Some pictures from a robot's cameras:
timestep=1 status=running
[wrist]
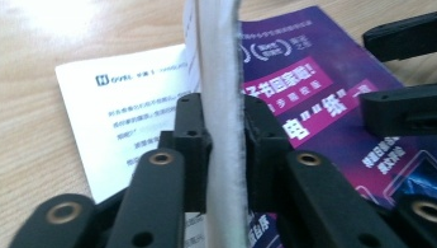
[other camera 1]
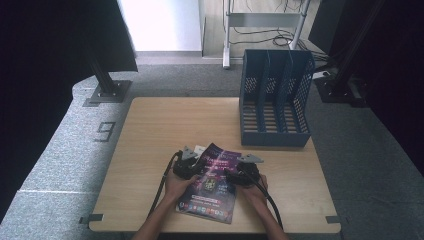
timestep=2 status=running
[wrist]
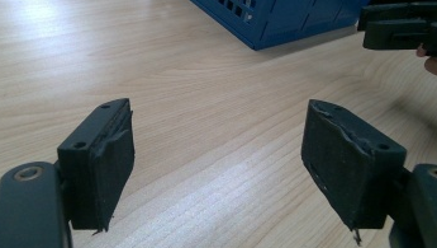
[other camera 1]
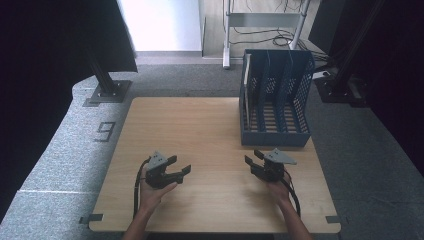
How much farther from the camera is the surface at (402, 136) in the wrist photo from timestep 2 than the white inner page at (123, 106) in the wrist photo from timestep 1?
0.153 m

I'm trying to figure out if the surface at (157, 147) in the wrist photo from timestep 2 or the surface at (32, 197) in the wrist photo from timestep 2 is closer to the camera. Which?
the surface at (32, 197) in the wrist photo from timestep 2

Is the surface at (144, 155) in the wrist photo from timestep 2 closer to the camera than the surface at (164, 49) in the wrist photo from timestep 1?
nope

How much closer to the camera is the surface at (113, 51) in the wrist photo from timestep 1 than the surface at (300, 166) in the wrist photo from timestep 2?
0.073 m

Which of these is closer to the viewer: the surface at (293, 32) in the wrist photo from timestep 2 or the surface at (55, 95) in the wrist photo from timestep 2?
the surface at (55, 95) in the wrist photo from timestep 2

